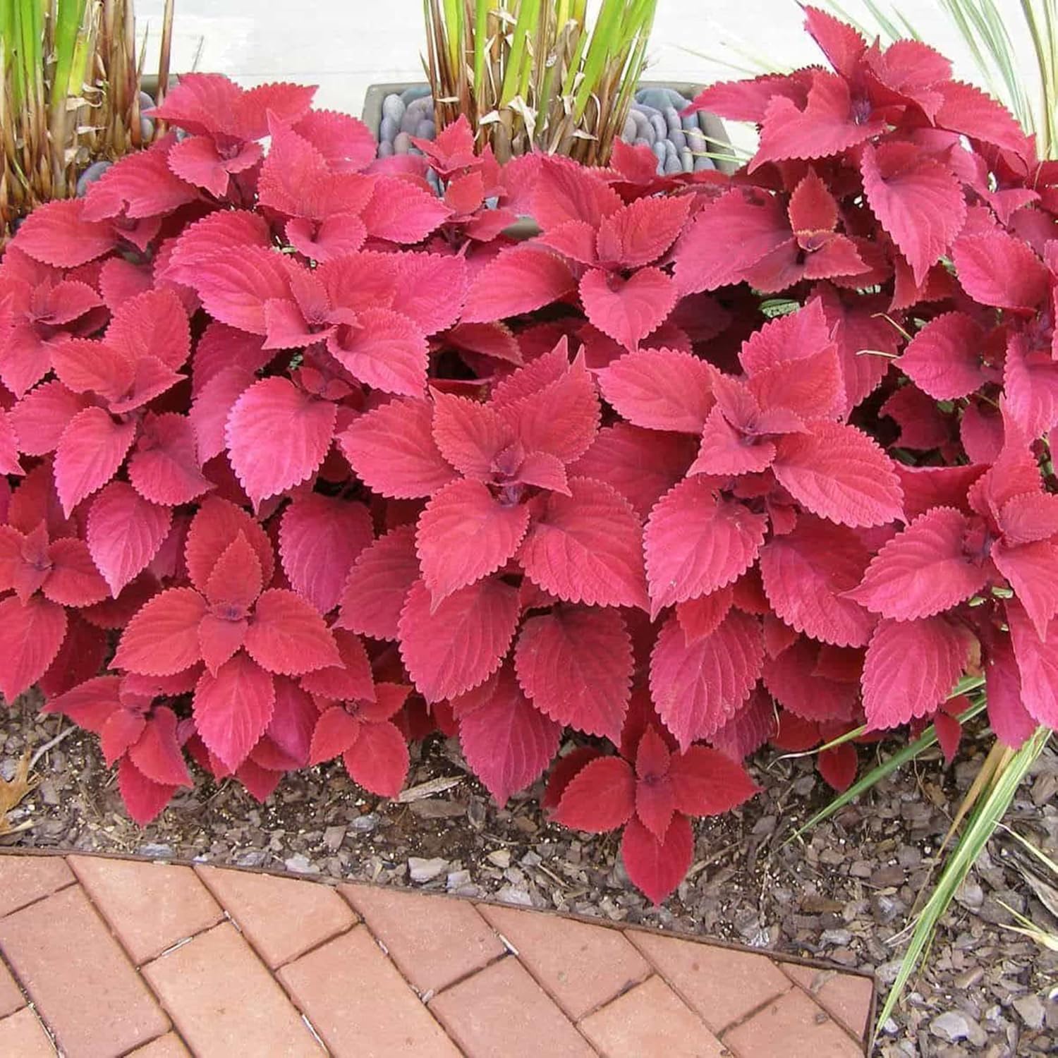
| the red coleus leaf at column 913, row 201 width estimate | 0.08m |
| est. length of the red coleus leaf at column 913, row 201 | 0.12m |
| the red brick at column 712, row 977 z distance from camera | 1.88m |
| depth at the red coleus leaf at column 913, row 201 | 1.82m |
